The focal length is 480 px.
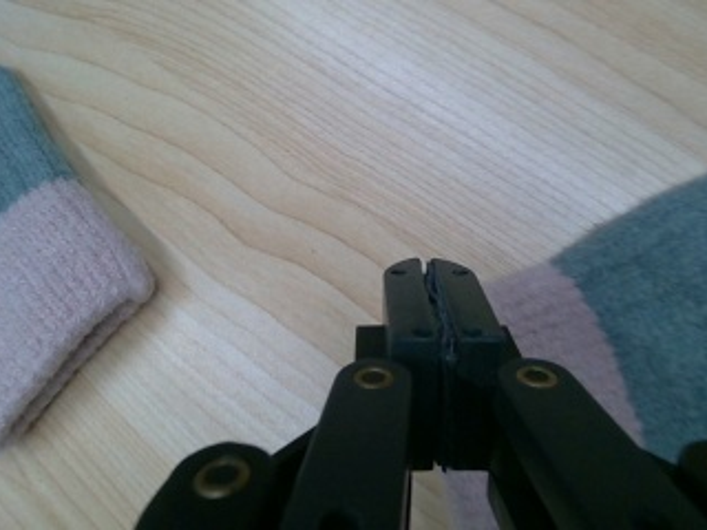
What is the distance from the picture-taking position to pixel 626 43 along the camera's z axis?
15.2cm

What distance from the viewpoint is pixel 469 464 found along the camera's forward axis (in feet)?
0.25

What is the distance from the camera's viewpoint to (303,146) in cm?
16.7

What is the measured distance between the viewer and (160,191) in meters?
0.17

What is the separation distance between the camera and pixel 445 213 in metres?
0.15

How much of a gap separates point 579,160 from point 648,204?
25 mm

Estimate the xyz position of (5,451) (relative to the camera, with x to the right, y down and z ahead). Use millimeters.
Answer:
(-116, 63, 168)

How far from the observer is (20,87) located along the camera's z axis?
0.626ft

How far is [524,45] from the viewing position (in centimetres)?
15.9

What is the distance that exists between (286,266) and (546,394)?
0.11m

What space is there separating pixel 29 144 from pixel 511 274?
17.3 centimetres

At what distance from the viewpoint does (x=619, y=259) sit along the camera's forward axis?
5.49 inches

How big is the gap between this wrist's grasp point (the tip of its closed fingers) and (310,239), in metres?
0.06

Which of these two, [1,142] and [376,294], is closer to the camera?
[376,294]

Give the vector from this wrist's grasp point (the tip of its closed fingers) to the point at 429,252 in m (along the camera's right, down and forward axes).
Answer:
(0.008, -0.010, 0.040)

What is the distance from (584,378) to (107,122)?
0.19m

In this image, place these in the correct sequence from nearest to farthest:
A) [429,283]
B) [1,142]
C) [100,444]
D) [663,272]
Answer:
1. [429,283]
2. [663,272]
3. [100,444]
4. [1,142]

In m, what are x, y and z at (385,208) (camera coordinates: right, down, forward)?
(0.011, -0.018, 0.157)

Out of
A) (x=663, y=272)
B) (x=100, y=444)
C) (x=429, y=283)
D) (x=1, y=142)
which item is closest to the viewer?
(x=429, y=283)

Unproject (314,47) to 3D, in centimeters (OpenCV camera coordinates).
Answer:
(-1.4, -7.8, 17.4)

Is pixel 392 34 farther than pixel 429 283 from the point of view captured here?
Yes

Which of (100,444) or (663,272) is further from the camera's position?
(100,444)

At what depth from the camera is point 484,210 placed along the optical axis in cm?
15.1

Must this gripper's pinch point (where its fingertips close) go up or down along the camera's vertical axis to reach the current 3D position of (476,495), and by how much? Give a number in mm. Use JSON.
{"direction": "down", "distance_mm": 55}

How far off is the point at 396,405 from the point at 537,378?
0.02 meters

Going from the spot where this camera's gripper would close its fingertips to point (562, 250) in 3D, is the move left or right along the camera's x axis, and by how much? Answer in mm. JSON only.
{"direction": "right", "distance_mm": 48}

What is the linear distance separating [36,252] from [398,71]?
0.13m
